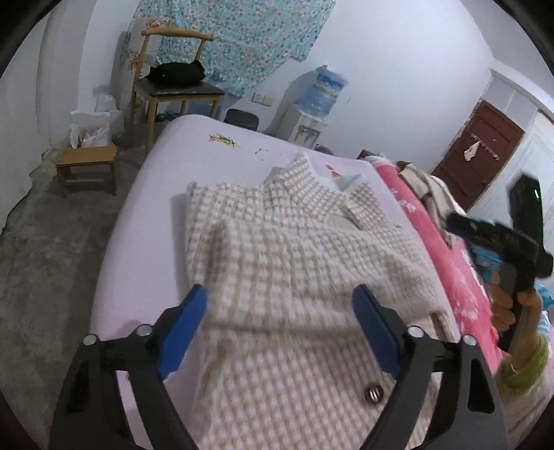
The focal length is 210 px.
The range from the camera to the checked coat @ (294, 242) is 22 cm.
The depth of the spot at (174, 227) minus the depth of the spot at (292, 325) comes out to 6 cm.
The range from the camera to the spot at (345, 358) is 18 cm.
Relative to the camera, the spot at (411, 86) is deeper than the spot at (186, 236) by 117 cm.
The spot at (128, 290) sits 16 cm from the camera.
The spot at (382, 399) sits 15 cm from the camera.
